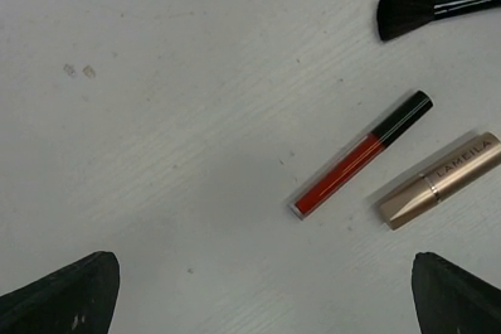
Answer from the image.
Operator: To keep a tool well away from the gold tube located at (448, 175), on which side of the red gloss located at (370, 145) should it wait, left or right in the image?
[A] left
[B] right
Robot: A
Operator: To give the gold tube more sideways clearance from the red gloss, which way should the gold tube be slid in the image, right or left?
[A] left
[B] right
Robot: B
